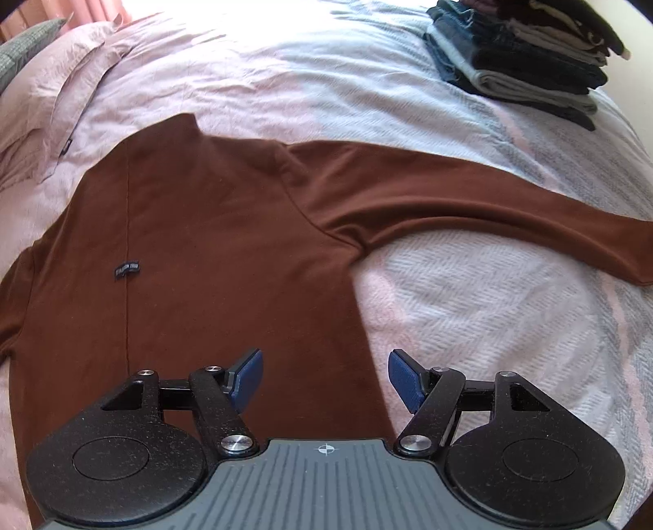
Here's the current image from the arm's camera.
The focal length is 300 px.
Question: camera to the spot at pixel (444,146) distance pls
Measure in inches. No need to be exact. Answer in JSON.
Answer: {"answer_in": 13}

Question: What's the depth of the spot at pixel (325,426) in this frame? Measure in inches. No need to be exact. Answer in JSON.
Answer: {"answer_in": 8}

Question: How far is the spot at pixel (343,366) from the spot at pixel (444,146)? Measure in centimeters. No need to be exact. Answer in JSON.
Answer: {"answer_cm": 28}

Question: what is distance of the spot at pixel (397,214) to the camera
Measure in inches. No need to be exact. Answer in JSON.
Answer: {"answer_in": 10}

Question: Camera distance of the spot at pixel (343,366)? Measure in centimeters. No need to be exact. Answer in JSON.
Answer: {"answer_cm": 21}

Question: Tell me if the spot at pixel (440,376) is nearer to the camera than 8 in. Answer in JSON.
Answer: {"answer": true}

